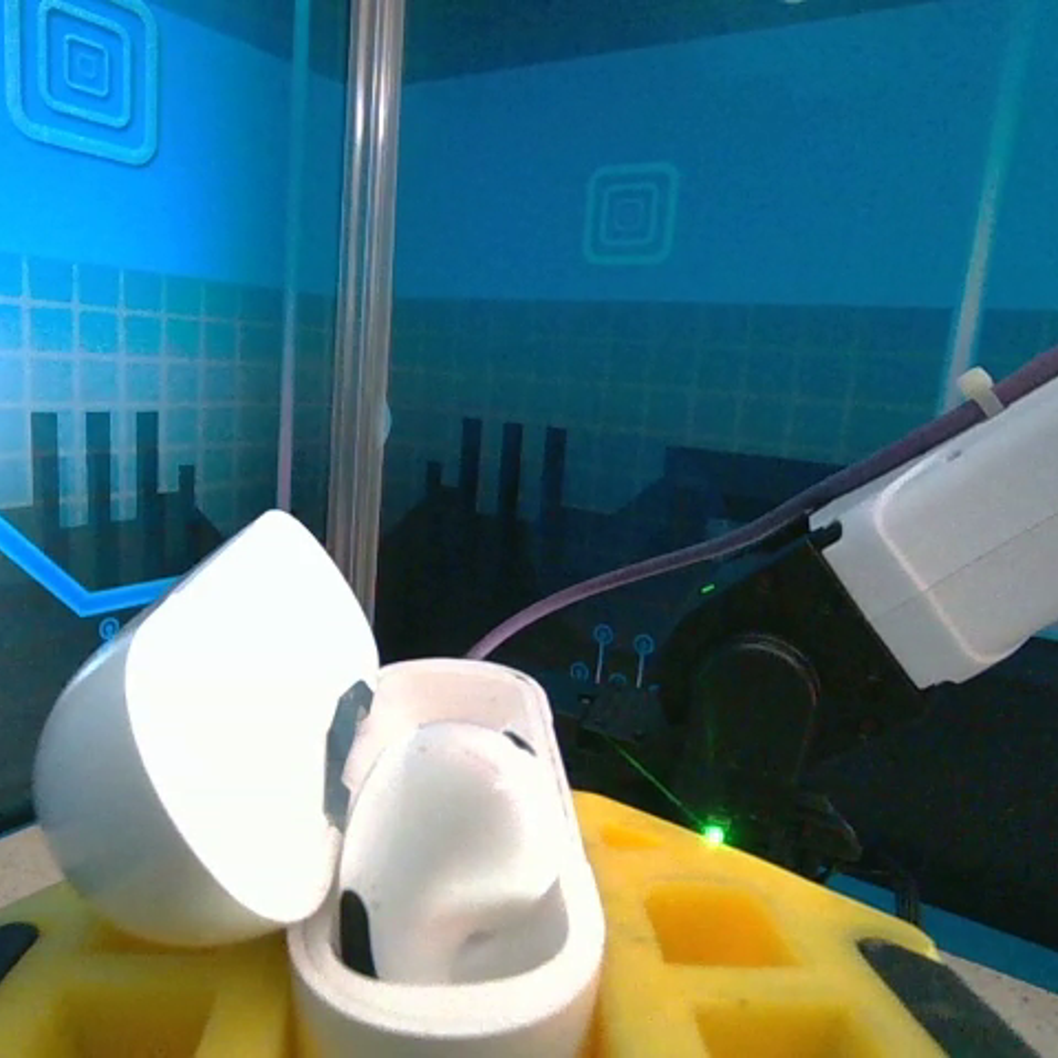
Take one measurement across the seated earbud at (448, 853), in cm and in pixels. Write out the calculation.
True span ≈ 1.8 cm
Endpoints: (342, 853), (560, 853)
Span in pixels = 560 − 342 = 218 px
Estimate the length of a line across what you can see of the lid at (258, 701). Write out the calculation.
True span ≈ 2.4 cm
Endpoints: (180, 584), (339, 823)
Span in pixels = √((339 − 180)² + (823 − 584)²) = 287 px
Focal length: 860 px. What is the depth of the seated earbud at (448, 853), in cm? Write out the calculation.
Depth = focal length × true span / span in pixels = 860 × 1.8 / 218 = 7.1 cm
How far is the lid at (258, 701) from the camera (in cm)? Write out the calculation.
Depth = focal length × true span / span in pixels = 860 × 2.4 / 287 = 7.2 cm
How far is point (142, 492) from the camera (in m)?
0.68
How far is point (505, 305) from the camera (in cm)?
75.1
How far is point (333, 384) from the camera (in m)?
0.83
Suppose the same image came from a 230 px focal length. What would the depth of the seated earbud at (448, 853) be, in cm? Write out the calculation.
Depth = focal length × true span / span in pixels = 230 × 1.8 / 218 = 1.9 cm
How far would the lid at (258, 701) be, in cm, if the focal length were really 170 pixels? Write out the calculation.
Depth = focal length × true span / span in pixels = 170 × 2.4 / 287 = 1.4 cm
